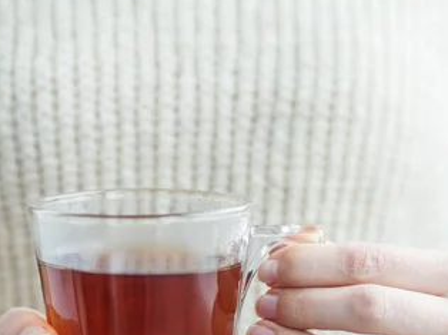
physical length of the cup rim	3 in
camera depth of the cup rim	20 in
